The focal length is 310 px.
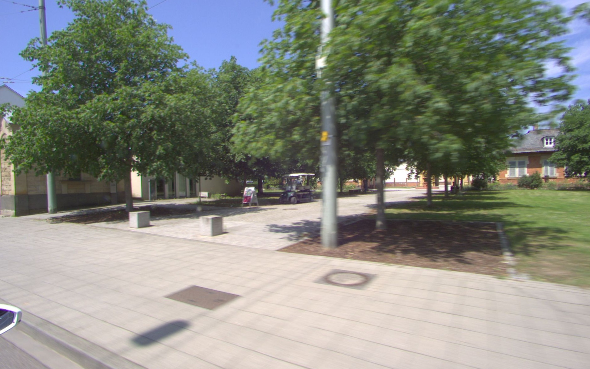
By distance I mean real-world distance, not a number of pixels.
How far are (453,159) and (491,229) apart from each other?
4335mm

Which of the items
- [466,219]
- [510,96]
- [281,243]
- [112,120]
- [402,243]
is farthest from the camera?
[112,120]

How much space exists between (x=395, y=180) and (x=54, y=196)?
7462 cm

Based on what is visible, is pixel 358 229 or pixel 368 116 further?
pixel 358 229

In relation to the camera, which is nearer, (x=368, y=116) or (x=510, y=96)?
(x=510, y=96)

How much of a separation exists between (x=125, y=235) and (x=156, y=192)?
607 inches

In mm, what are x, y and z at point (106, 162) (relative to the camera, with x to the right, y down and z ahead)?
(-7205, -819, 11743)

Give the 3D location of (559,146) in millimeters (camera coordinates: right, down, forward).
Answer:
(27307, -3744, 31858)

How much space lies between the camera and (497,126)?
5252mm

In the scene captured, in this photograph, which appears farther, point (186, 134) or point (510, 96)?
point (186, 134)

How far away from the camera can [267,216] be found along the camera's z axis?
12.4 metres

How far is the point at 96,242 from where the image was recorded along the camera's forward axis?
765cm

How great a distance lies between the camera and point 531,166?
4046 cm

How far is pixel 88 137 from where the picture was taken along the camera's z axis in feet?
40.0

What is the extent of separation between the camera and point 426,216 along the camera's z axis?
448 inches

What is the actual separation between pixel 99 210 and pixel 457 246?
54.4 feet

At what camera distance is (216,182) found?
28.0 m

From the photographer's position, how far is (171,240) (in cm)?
780

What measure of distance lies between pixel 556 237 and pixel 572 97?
9.16ft

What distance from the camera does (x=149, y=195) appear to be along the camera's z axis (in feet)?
73.6

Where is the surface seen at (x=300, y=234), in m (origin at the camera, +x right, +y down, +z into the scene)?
(0.15, 1.31, 8.29)

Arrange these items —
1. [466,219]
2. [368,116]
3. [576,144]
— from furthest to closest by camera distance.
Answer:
[576,144] > [466,219] > [368,116]

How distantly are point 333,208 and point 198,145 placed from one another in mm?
8013
